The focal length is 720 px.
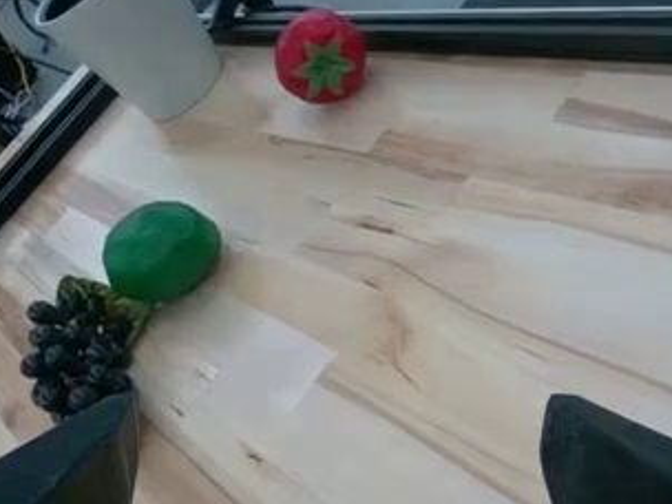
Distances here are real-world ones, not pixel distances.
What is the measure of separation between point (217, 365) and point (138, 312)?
97 mm

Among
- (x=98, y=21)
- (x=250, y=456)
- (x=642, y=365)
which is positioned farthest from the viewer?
(x=98, y=21)

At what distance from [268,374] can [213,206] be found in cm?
19.2

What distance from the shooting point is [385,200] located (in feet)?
1.519

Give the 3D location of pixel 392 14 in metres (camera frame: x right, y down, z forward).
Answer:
(0.042, -0.183, 0.577)

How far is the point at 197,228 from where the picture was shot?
19.13 inches

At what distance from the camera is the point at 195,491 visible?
38.4 centimetres

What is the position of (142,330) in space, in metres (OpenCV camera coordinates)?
(-0.140, 0.057, 0.506)

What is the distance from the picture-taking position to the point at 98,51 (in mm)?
638

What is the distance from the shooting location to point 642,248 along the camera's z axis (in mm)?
347

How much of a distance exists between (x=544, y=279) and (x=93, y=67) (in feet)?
1.573

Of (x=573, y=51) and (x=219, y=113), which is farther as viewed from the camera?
(x=219, y=113)

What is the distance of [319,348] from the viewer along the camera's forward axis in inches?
16.09

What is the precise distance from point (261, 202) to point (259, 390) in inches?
6.67

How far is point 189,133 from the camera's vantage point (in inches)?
26.38

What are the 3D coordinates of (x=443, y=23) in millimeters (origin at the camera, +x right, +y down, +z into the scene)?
(74, -161, 530)

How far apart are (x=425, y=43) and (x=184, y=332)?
10.70 inches

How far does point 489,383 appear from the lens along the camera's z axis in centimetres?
33.9

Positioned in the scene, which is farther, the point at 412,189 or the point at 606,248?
the point at 412,189

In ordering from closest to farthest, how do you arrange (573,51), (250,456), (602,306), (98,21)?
(602,306)
(250,456)
(573,51)
(98,21)

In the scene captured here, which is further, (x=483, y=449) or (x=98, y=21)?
(x=98, y=21)

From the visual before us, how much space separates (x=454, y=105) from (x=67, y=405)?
315mm

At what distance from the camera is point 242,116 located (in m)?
0.633
